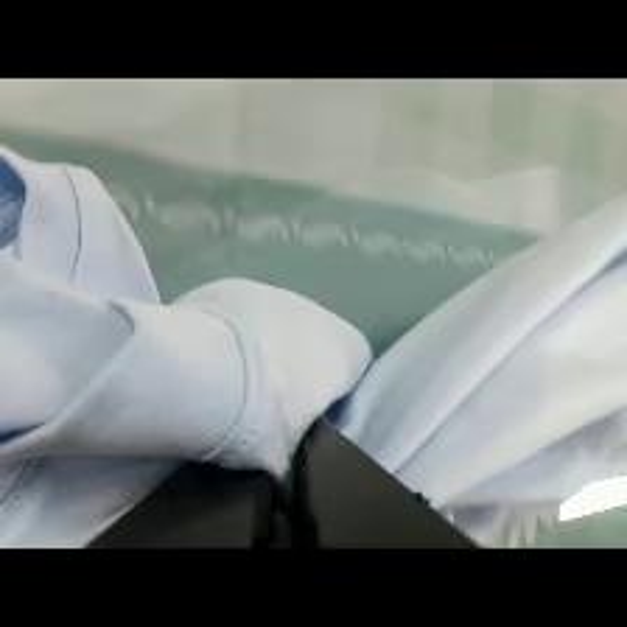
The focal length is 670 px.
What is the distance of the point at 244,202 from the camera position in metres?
0.28

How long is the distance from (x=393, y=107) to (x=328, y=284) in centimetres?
9.4

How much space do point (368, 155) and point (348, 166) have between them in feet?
0.04

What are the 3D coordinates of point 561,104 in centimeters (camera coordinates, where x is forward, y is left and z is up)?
(40.4, -16.2, 13.2)

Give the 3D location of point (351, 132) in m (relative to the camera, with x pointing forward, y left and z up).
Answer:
(0.314, -0.028, 0.090)

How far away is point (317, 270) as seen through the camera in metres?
0.31

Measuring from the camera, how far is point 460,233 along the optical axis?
0.37 meters

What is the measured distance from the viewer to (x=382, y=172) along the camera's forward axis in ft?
1.08

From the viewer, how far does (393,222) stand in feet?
1.10

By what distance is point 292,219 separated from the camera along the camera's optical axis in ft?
0.98

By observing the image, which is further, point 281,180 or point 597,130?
point 597,130

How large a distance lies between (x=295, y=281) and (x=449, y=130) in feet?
0.41

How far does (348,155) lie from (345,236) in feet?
0.12

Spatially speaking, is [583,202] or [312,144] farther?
[583,202]

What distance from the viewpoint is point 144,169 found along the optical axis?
0.26 m

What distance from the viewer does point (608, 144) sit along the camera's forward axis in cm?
44.0

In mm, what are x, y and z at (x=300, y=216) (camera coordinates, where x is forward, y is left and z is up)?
(302, -4, 48)

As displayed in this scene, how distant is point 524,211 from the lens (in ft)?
1.31

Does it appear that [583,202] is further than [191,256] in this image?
Yes

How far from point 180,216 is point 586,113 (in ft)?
0.95

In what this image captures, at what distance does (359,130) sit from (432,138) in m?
0.05
